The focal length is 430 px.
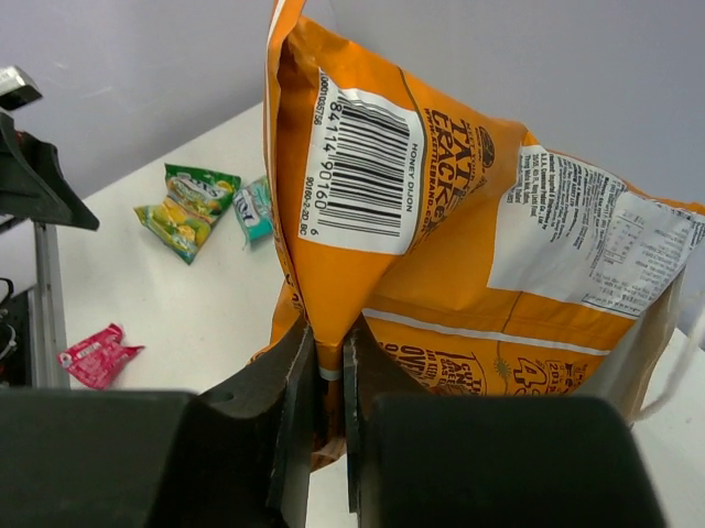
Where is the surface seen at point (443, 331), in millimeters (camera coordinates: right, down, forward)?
(35, 24, 168)

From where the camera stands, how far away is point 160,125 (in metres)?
0.875

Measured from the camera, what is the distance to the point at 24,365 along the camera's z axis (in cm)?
65.9

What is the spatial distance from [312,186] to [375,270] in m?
0.029

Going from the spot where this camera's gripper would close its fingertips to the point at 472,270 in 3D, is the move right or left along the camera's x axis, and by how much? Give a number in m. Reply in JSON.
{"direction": "right", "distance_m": 0.052}

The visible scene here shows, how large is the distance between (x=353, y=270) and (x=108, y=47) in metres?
0.846

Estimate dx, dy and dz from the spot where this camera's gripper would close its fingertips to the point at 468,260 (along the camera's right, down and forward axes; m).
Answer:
(0.051, -0.021, 0.017)

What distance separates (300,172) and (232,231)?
62.0 cm

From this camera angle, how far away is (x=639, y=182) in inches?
17.32

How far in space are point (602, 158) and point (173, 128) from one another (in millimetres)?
791

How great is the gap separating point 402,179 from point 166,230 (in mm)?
640

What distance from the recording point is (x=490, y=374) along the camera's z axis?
0.174 meters

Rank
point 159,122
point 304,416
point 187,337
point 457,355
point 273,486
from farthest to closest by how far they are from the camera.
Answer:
point 159,122 → point 187,337 → point 457,355 → point 304,416 → point 273,486

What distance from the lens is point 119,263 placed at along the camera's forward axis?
0.733m

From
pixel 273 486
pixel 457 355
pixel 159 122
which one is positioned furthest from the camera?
pixel 159 122

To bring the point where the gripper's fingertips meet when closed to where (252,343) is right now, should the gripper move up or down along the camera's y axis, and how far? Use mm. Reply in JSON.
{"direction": "down", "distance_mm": 83}

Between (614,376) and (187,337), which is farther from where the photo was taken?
(187,337)

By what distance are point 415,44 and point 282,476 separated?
738 mm

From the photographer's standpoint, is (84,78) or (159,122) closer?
(84,78)

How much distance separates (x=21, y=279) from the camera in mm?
771

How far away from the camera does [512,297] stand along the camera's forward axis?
17.5cm

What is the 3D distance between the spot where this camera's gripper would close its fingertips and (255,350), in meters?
0.457

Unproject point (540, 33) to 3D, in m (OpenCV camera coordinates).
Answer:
(0.197, -0.249, 0.448)

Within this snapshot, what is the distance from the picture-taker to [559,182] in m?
0.175

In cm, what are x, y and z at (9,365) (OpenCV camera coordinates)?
(-53.3, 14.8, 66.2)

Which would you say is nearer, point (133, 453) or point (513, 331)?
point (133, 453)

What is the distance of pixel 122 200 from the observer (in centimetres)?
82.5
